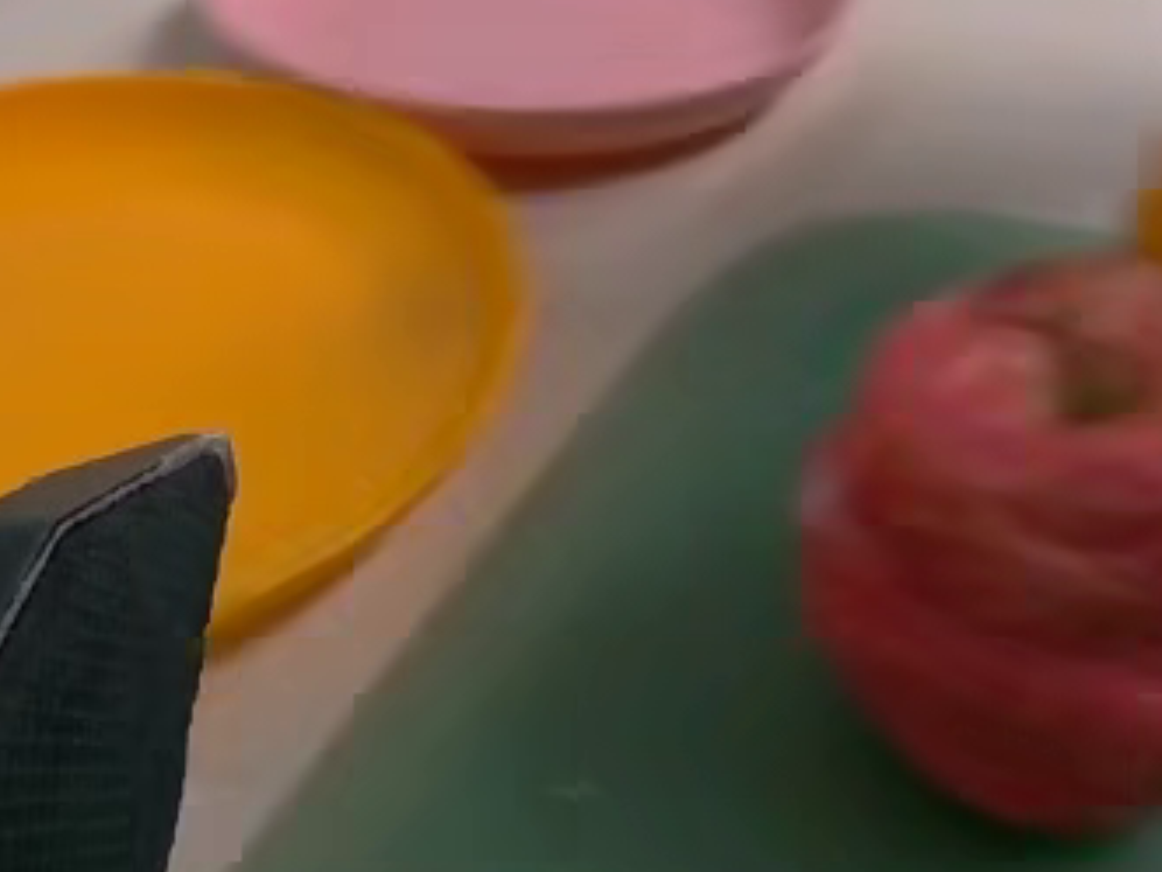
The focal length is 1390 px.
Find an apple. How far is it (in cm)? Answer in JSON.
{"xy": [1009, 604], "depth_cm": 17.0}
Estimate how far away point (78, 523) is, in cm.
7.6
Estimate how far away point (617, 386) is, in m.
0.28
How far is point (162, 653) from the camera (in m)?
0.09
